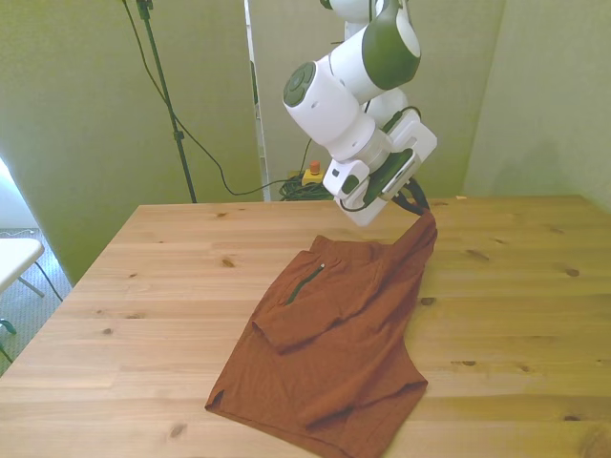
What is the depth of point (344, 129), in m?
0.543
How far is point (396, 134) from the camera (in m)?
0.606
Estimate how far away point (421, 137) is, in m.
0.620
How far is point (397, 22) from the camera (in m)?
0.513
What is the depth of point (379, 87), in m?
0.557
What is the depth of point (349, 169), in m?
0.584
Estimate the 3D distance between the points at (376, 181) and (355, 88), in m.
0.153
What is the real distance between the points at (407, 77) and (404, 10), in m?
0.110
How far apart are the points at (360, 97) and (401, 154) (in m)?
0.115
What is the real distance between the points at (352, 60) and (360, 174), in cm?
16.4
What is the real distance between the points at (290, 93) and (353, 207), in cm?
21.0
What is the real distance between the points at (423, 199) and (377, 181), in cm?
11.0
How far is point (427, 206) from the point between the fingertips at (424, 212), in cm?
2.0
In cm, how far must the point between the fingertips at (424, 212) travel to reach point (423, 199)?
3.6
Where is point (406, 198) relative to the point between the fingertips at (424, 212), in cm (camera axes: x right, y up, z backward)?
-4.5, 2.2, 4.0
